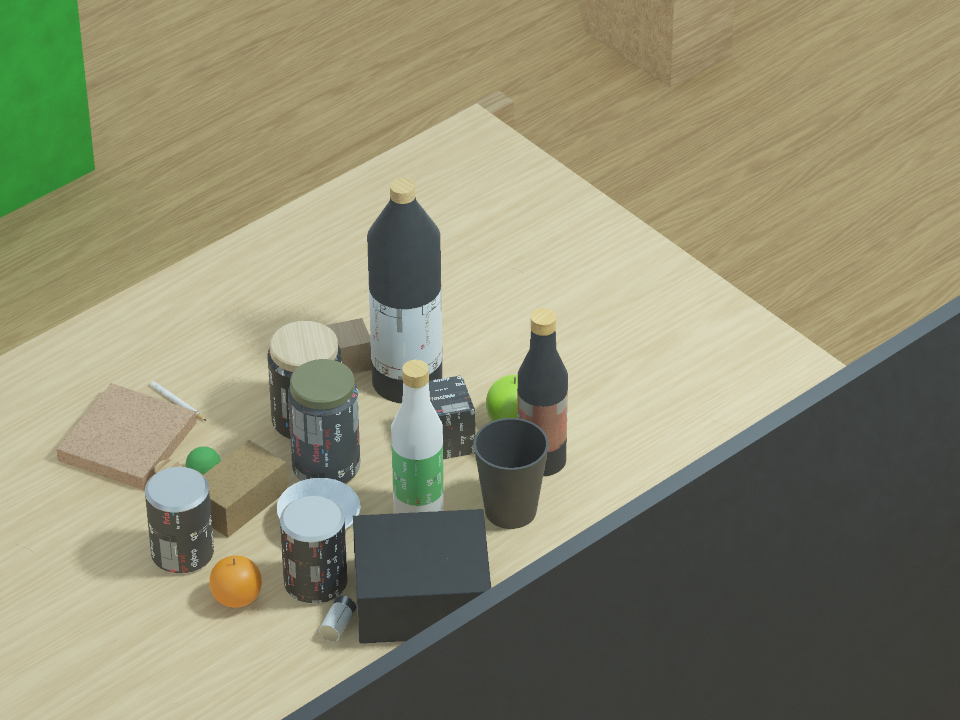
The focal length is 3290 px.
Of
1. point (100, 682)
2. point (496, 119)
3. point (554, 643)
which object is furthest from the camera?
point (496, 119)

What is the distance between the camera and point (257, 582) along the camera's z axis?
12.395 ft

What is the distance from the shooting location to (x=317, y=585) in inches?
148.76

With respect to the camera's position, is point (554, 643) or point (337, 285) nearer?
point (554, 643)

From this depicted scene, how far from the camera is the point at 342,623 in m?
3.754

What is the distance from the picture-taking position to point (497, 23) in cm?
606.4

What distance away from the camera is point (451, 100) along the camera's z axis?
19.334ft

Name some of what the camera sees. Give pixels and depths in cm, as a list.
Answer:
- can (313,549): 373.9 cm
- box (416,570): 374.0 cm

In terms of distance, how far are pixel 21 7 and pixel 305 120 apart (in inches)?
25.10

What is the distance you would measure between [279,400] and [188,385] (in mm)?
166

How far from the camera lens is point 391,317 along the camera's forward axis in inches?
156.07

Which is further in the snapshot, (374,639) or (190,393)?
(190,393)

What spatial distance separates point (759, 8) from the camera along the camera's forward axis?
609.6 centimetres

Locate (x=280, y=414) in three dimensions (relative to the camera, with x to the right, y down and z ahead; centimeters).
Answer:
(-24.2, 6.6, 398.4)

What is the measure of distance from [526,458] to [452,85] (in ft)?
6.953

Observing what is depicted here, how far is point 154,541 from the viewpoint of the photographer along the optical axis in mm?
3818

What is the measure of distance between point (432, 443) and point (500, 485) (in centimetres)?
9.7

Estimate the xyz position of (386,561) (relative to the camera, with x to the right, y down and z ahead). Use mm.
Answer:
(-107, 230, 3750)
